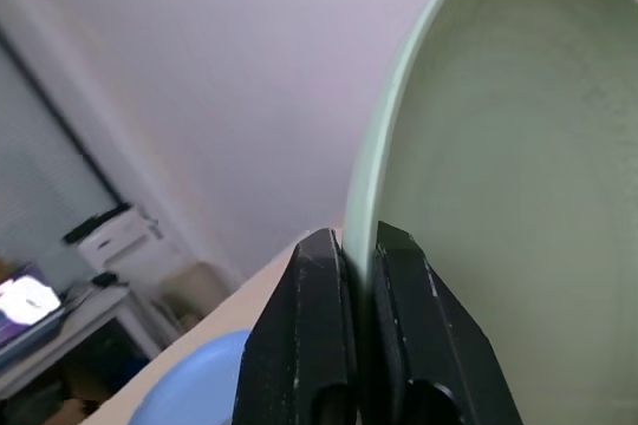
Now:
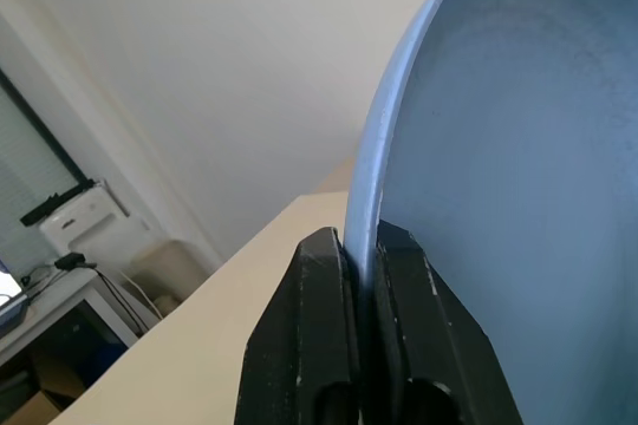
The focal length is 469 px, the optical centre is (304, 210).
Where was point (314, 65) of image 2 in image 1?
[328, 109]
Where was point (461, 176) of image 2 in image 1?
hidden
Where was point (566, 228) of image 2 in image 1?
hidden
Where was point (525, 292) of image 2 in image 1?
hidden
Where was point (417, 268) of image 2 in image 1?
on the gripper
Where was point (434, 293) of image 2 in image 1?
on the gripper
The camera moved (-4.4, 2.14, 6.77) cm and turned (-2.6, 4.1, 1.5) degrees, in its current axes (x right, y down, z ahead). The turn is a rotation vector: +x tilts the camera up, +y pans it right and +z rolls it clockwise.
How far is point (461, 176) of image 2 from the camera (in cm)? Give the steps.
Same point in image 1: hidden, so can't triangulate
Estimated depth ≈ 12.9 cm
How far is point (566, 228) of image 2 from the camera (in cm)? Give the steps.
Same point in image 1: hidden, so can't triangulate
Estimated depth ≈ 16.2 cm
